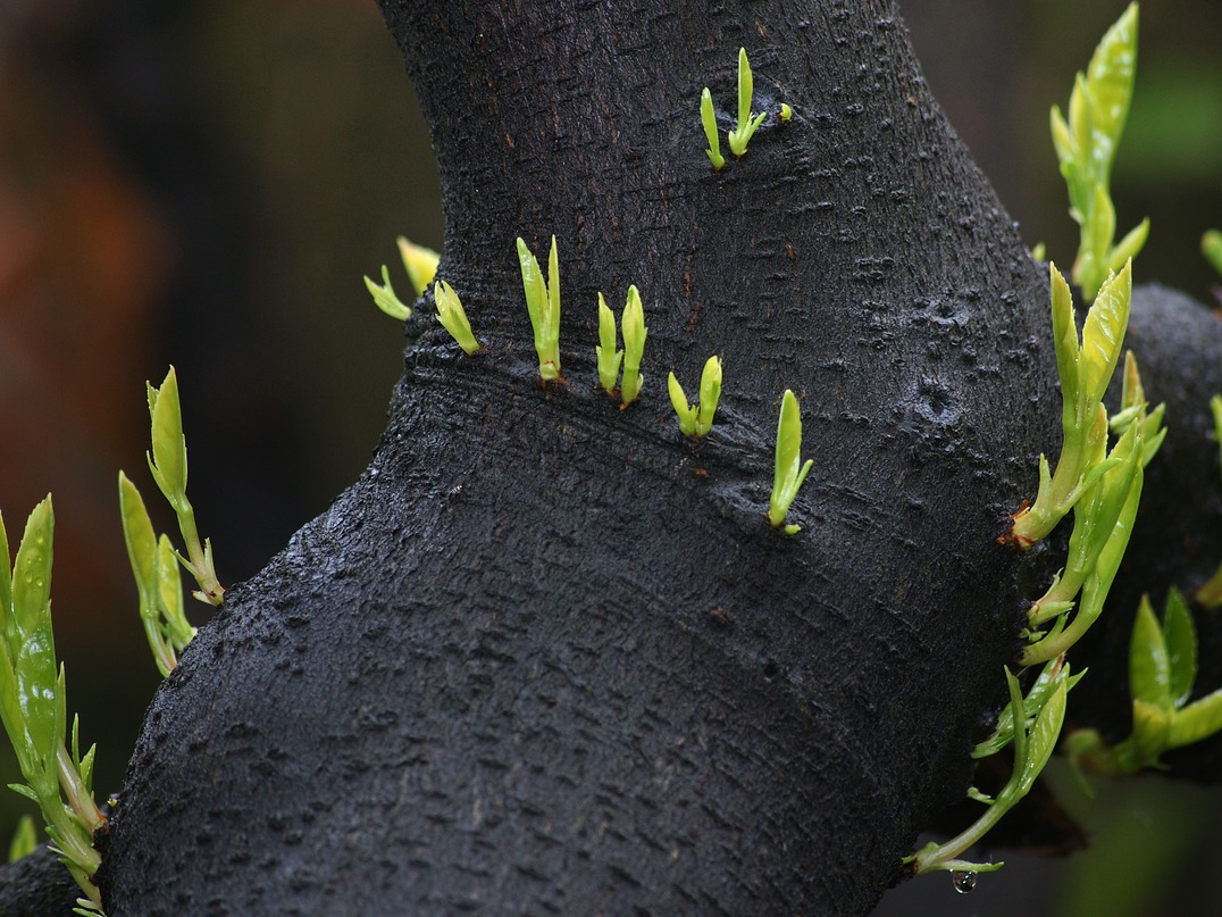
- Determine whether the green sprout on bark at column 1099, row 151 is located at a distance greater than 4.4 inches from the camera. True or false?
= true
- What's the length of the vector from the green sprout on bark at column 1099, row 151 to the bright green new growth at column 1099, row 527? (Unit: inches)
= 2.9
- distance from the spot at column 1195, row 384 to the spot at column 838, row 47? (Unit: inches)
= 3.4
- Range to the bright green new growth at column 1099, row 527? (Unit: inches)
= 7.7
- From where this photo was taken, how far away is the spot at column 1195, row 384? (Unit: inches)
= 10.1
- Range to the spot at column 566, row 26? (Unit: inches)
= 7.9
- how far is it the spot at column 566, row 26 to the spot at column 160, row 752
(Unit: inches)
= 3.7
